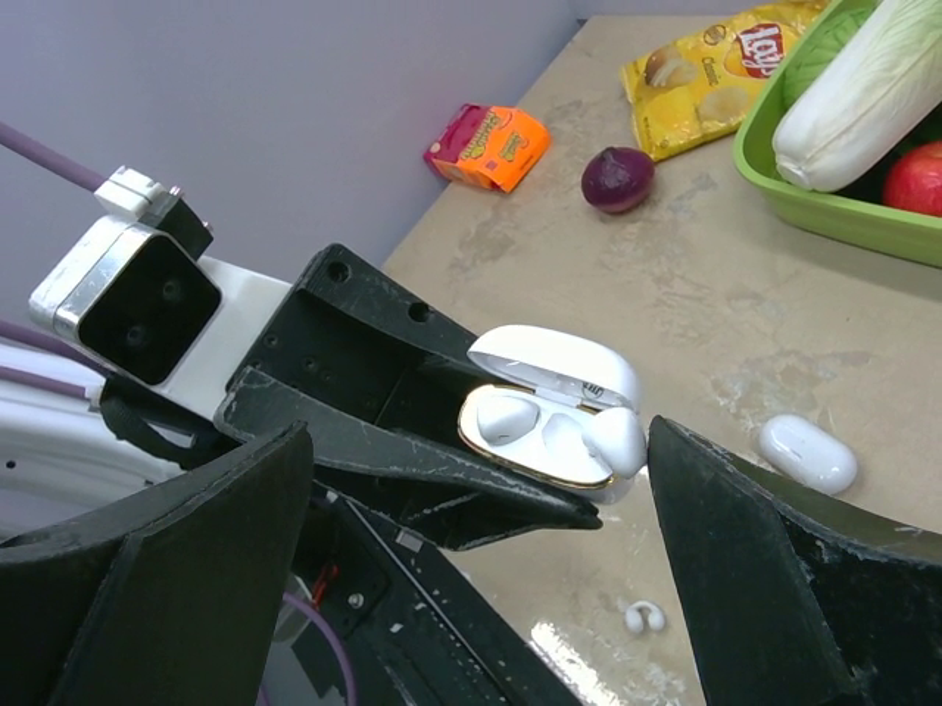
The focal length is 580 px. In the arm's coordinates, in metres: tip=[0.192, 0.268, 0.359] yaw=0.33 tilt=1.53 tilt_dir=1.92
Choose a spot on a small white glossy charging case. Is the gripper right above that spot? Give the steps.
Small white glossy charging case: at (570, 375)
Where the gripper would land: (516, 465)
Gap right in the image ~ 0.024 m
Gap up in the image ~ 0.014 m
Image right, in the arm's axes = (cos(yaw), sin(yaw)) = (cos(0.33), sin(0.33)) = (0.946, 0.324)
Image up, in the arm's axes = (-sin(yaw), cos(yaw)) = (-0.324, 0.946)
Move = gap right * image right + gap up * image up = 0.024 * (0.946, 0.324) + 0.014 * (-0.324, 0.946) = (0.018, 0.021) m
Goal = tip + move = (0.192, 0.268) + (0.018, 0.021) = (0.210, 0.289) m
Distance to move = sqrt(0.018**2 + 0.021**2) = 0.028 m
Lined up (within 0.02 m)? 0.028 >= 0.02, so no
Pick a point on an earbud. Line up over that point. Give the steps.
Earbud: at (613, 434)
Where the gripper would land: (516, 465)
Gap right in the image ~ 0.030 m
Gap up in the image ~ -0.001 m
Image right, in the arm's axes = (cos(yaw), sin(yaw)) = (cos(0.33), sin(0.33)) = (0.946, 0.324)
Image up, in the arm's axes = (-sin(yaw), cos(yaw)) = (-0.324, 0.946)
Move = gap right * image right + gap up * image up = 0.030 * (0.946, 0.324) + (-0.001) * (-0.324, 0.946) = (0.029, 0.009) m
Goal = tip + move = (0.192, 0.268) + (0.029, 0.009) = (0.221, 0.277) m
Distance to move = sqrt(0.029**2 + 0.009**2) = 0.030 m
Already lined up (within 0.02 m)? 0.030 >= 0.02, so no
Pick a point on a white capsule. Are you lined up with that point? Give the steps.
White capsule: at (797, 447)
Where the gripper would land: (516, 465)
Gap right in the image ~ 0.079 m
Gap up in the image ~ 0.119 m
Image right, in the arm's axes = (cos(yaw), sin(yaw)) = (cos(0.33), sin(0.33)) = (0.946, 0.324)
Image up, in the arm's axes = (-sin(yaw), cos(yaw)) = (-0.324, 0.946)
Move = gap right * image right + gap up * image up = 0.079 * (0.946, 0.324) + 0.119 * (-0.324, 0.946) = (0.036, 0.138) m
Goal = tip + move = (0.192, 0.268) + (0.036, 0.138) = (0.228, 0.406) m
Distance to move = sqrt(0.036**2 + 0.138**2) = 0.143 m
Lined up (within 0.02 m)? 0.143 >= 0.02, so no
